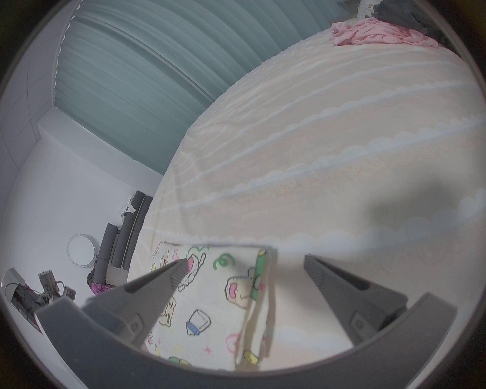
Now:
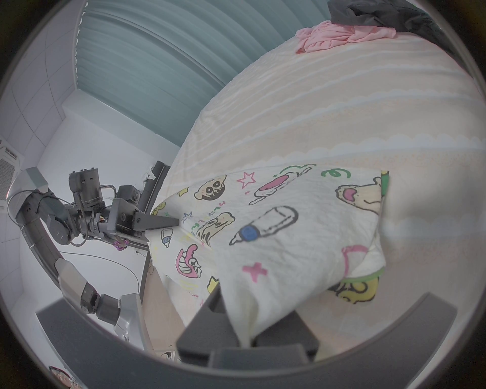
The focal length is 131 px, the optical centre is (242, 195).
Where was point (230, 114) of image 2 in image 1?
[269, 111]
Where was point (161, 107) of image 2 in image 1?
[143, 129]
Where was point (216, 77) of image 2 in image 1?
[206, 93]
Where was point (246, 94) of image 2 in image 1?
[288, 88]
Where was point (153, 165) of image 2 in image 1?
[132, 196]
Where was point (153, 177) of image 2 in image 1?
[133, 210]
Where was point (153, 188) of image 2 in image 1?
[133, 224]
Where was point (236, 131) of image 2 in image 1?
[340, 126]
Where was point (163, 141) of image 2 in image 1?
[144, 169]
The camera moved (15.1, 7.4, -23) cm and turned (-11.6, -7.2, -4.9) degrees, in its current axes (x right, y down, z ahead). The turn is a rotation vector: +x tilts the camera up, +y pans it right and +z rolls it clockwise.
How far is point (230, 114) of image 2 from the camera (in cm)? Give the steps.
Same point in image 1: (269, 111)
Lens distortion: too large to triangulate
Depth ~ 43.2 cm
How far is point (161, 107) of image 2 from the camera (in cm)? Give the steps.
Same point in image 1: (143, 129)
Lens distortion: too large to triangulate
Depth ~ 154.5 cm
